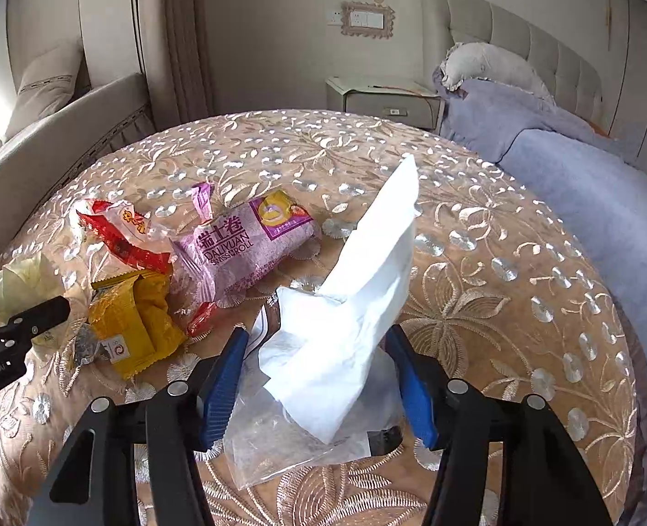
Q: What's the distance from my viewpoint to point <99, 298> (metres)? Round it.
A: 0.14 m
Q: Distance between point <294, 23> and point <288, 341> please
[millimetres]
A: 1430 mm
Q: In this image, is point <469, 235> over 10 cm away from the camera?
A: Yes
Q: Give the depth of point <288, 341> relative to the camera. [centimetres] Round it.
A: 10 cm
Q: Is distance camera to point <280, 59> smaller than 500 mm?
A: No
